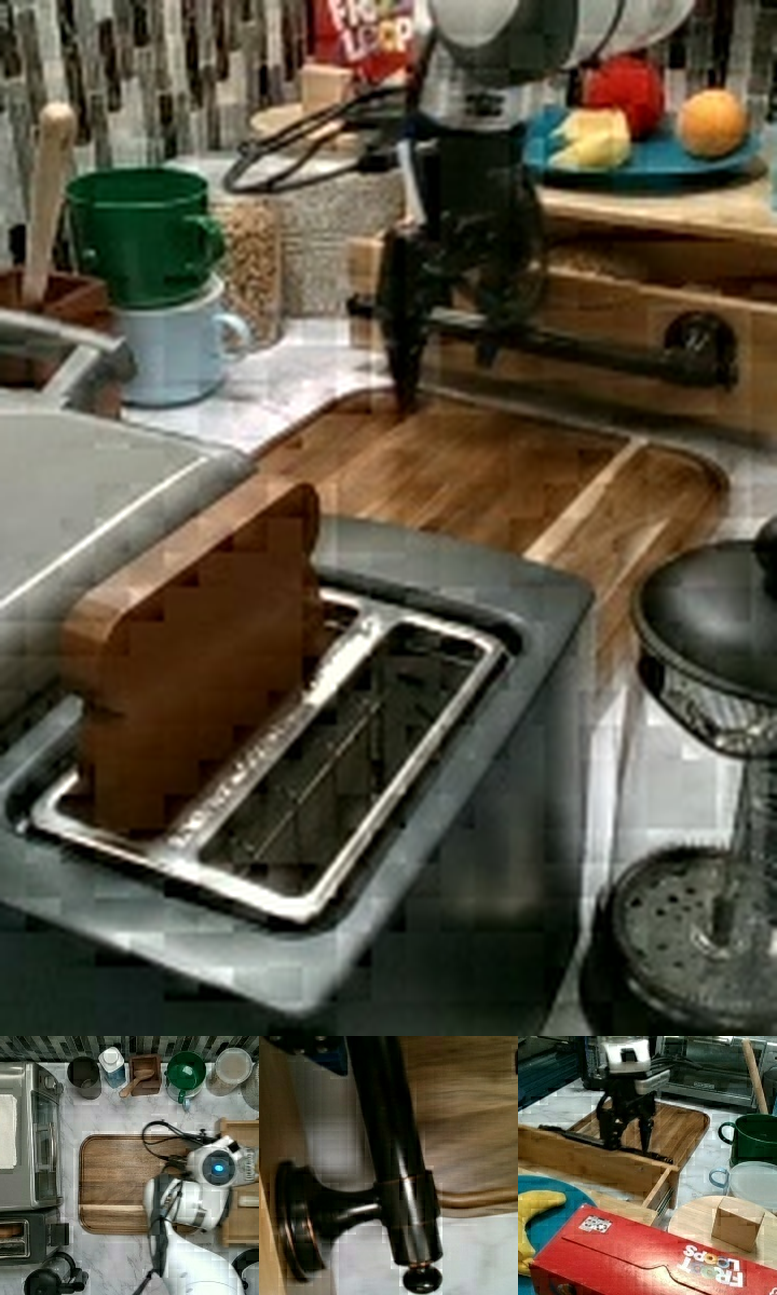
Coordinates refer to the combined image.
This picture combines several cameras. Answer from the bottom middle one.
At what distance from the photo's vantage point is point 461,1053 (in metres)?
0.207

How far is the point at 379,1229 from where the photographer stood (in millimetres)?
226

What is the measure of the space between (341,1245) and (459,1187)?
0.285 ft

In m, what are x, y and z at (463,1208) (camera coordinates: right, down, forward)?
(0.047, 0.027, 0.213)

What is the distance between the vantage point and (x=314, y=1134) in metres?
0.219

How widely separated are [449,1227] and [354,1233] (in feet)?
0.209

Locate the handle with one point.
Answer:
[390,1144]

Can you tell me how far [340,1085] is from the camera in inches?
8.46

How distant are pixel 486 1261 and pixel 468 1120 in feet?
0.310

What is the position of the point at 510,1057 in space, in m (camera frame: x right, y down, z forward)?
(0.074, -0.066, 0.208)

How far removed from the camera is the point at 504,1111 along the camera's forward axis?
0.687ft

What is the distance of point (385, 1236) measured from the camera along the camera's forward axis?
226 mm

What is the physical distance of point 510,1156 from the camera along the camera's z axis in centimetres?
21.1

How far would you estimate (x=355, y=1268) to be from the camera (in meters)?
0.226

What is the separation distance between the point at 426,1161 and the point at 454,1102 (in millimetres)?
40
